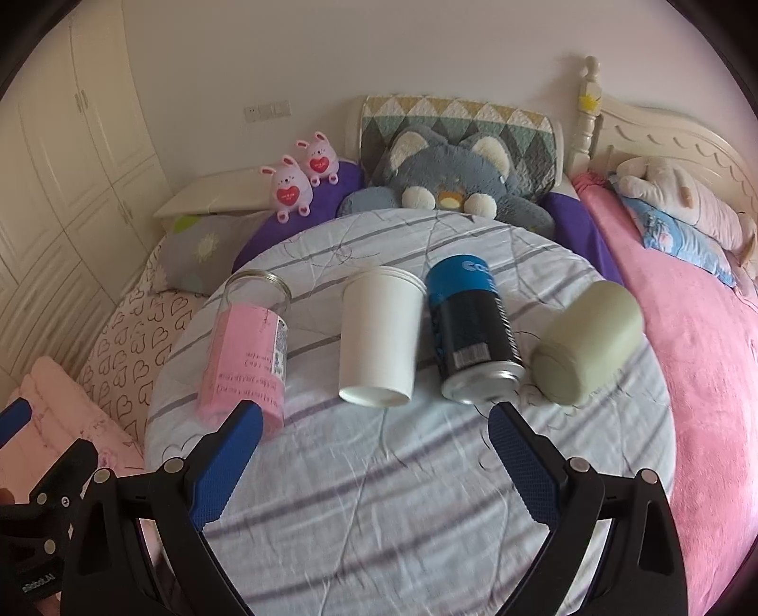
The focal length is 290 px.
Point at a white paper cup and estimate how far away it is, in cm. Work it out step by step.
Position in the image: (383, 300)
Edges: (341, 331), (417, 341)
Size in the image = √((417 − 341)² + (341 − 331)²) = 77 px
Actual size ≈ 5.6 cm
Distance = focal length × actual size / size in the image = 290 × 5.6 / 77 = 21.1 cm
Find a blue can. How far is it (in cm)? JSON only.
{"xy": [480, 364], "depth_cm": 17.8}
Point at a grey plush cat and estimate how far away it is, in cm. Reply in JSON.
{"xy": [427, 174], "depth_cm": 74.4}
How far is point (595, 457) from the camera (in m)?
0.170
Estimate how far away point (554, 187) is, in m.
0.738
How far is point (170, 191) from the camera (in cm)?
146.5
